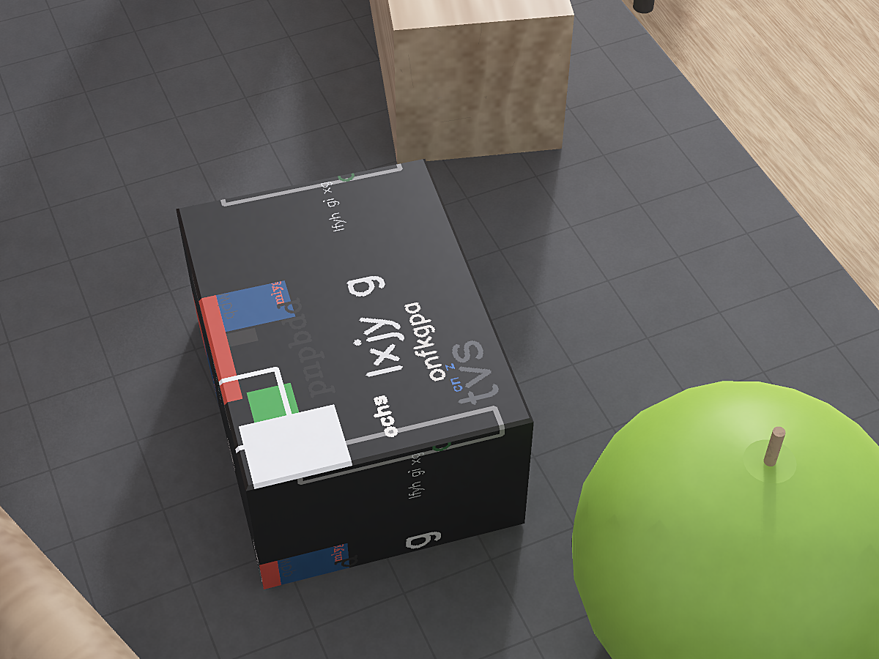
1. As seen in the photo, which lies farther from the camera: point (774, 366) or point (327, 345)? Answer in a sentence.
Of point (774, 366) and point (327, 345), the more distant from the viewpoint is point (774, 366).
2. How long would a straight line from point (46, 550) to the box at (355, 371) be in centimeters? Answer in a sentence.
Point (46, 550) and the box at (355, 371) are 9.1 cm apart.
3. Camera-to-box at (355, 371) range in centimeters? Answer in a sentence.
The camera sees the box at (355, 371) at a depth of 33.3 cm.
